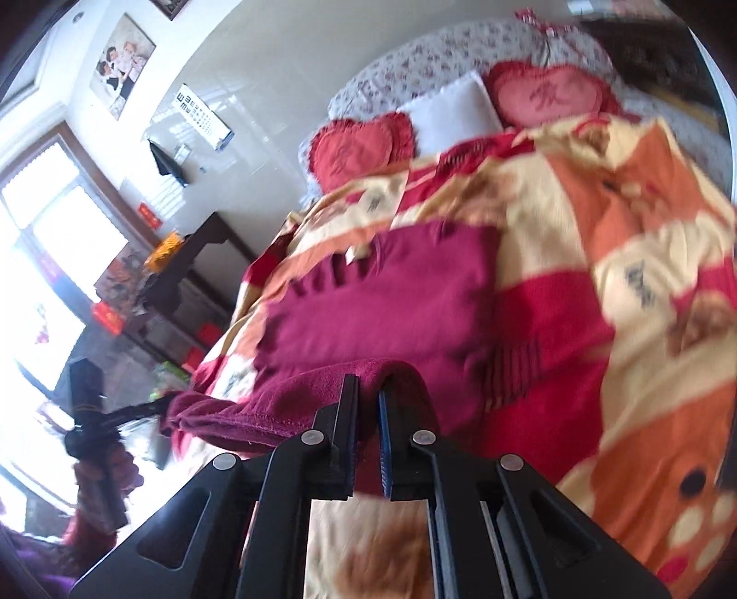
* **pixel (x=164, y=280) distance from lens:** 1299 mm
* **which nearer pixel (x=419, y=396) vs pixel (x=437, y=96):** pixel (x=419, y=396)
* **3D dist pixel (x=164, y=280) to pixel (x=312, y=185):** 1011 mm
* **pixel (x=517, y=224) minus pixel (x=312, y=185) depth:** -819 mm
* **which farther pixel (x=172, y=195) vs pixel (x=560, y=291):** pixel (x=172, y=195)
